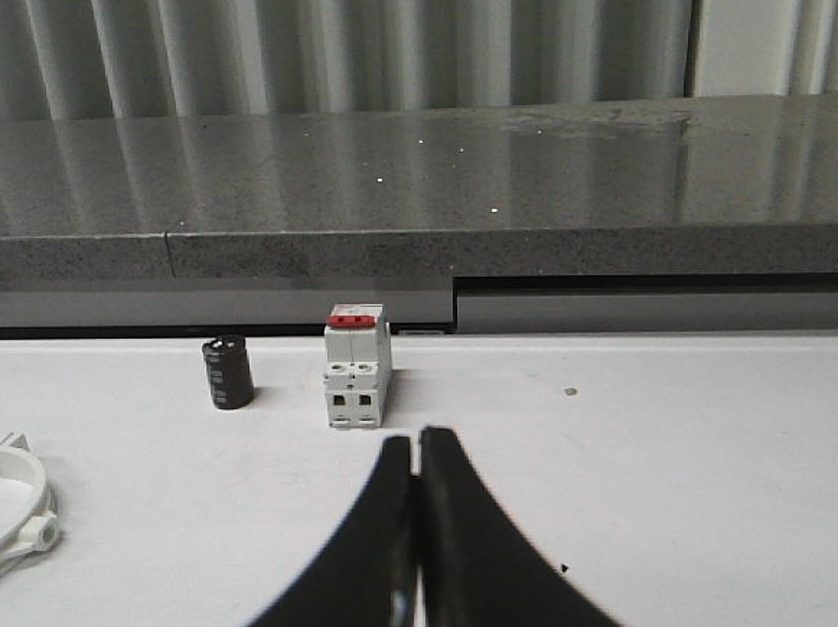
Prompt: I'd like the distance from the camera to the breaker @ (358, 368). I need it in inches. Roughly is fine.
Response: 18

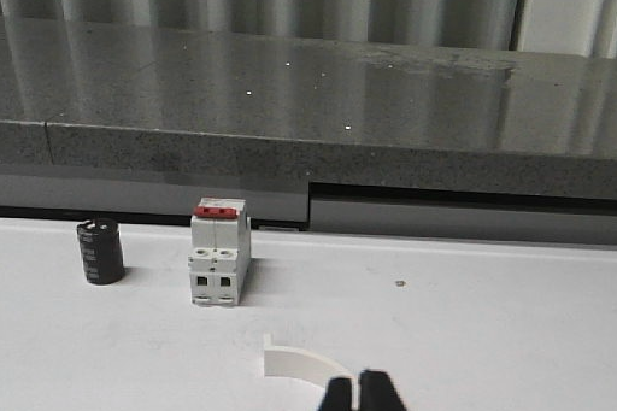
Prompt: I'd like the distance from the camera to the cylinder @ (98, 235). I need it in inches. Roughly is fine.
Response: 18

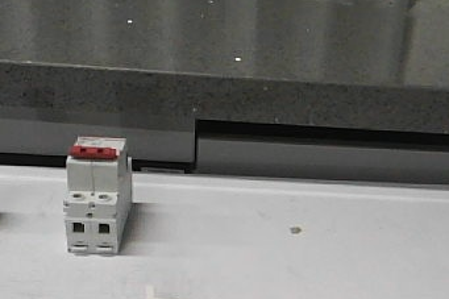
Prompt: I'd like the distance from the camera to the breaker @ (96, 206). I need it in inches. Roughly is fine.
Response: 18

